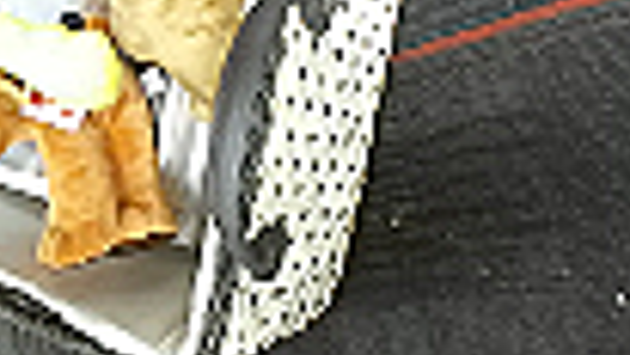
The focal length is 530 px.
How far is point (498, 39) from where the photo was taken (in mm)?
367

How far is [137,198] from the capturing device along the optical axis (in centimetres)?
31.5

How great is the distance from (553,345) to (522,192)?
98 mm

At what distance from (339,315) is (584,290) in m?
0.16

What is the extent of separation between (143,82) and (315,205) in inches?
5.48

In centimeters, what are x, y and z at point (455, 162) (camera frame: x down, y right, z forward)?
(-1.1, 9.5, 37.9)

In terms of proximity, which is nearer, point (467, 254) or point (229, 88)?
point (229, 88)

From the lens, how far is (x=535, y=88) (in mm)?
359

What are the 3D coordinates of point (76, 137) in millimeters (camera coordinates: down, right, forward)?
(-22, -132, 282)

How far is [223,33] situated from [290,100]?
5.2cm

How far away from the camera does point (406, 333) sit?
39.4 cm

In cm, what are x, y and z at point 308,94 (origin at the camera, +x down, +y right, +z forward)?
(-4.5, -0.4, 29.4)

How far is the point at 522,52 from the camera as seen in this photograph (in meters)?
0.36

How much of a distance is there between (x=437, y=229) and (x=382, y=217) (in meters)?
0.04

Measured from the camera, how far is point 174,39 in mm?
284

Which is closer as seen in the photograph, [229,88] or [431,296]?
[229,88]

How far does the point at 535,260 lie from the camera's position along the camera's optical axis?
0.36 metres

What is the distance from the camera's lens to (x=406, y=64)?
390 mm

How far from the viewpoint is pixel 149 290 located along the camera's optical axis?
33.6 centimetres

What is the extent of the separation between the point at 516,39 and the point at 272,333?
0.24 meters
